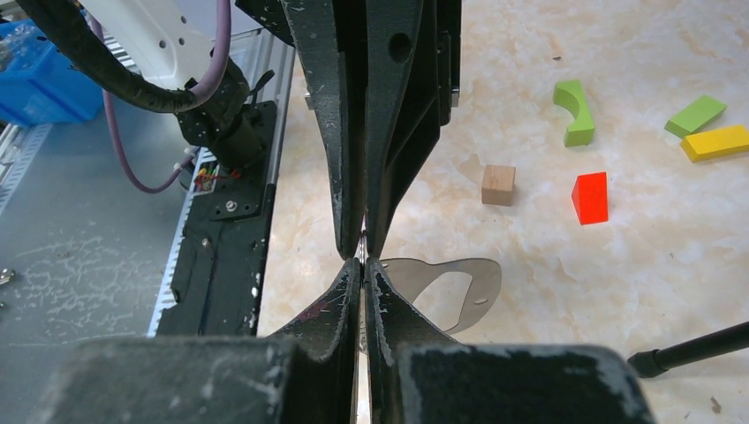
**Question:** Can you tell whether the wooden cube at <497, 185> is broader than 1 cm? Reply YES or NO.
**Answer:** YES

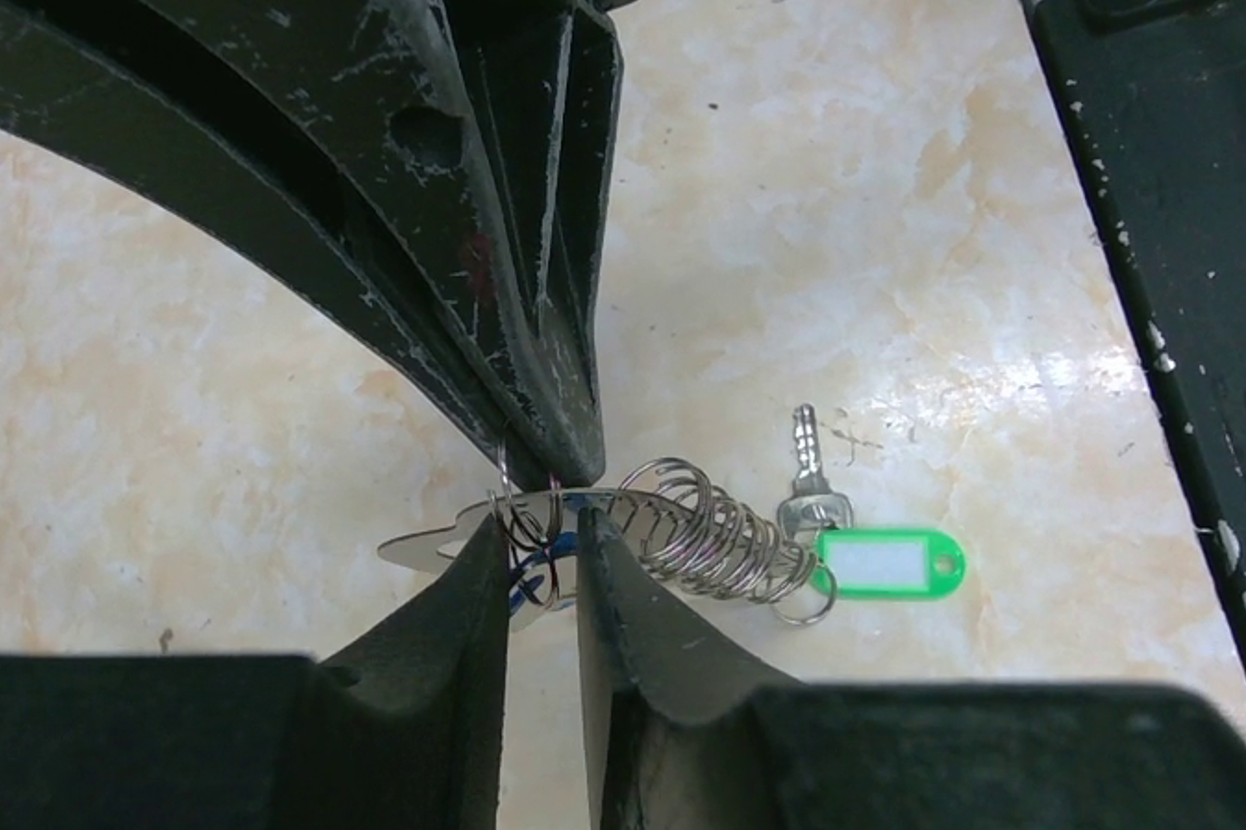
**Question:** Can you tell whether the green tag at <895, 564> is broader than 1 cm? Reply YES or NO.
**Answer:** YES

